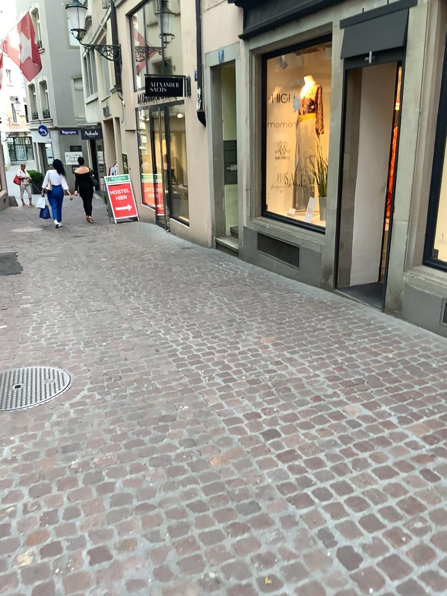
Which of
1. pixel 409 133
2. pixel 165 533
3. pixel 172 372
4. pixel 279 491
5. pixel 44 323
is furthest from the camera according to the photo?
pixel 44 323

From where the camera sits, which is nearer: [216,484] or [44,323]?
[216,484]

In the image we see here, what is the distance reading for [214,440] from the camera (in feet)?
8.71

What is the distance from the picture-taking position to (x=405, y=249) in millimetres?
4207

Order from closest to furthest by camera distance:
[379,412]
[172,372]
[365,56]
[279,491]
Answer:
[279,491] → [379,412] → [172,372] → [365,56]

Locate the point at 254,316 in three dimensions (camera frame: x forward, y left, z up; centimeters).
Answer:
(464, -29, -24)

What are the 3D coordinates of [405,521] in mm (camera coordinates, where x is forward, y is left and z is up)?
(2002, -737, -929)

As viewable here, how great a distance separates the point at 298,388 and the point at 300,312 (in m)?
1.58

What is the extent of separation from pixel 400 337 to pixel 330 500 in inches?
82.6

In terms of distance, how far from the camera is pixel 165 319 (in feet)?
15.4

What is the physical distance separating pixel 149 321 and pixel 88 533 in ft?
8.97

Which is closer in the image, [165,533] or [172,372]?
[165,533]

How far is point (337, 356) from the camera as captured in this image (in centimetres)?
364

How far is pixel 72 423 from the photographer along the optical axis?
9.39 ft

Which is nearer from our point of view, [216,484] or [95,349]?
[216,484]

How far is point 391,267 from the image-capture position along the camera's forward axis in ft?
14.2

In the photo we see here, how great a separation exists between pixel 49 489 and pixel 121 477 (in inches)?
12.9

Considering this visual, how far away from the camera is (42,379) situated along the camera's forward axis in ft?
11.5

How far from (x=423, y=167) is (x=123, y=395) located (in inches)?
113

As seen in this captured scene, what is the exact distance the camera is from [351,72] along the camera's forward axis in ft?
14.9

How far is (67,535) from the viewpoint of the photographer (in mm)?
2000

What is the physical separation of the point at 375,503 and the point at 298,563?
482 mm

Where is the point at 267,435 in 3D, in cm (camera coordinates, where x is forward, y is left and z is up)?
(268, -24, -78)
